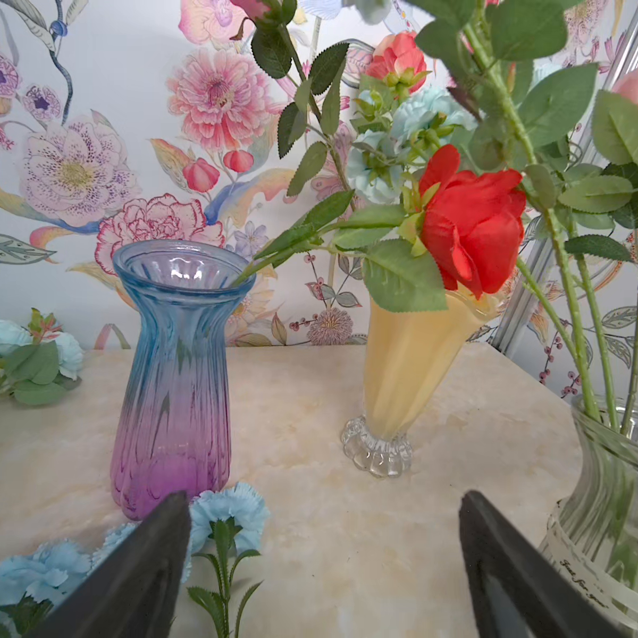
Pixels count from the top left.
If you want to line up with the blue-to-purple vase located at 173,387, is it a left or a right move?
left
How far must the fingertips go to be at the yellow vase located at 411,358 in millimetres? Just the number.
272
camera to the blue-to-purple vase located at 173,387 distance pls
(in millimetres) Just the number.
271
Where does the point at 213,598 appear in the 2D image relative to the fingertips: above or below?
below
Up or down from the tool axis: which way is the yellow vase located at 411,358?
down
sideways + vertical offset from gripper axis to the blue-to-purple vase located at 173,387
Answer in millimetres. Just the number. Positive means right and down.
-115, 83
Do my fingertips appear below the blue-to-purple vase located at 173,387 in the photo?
yes
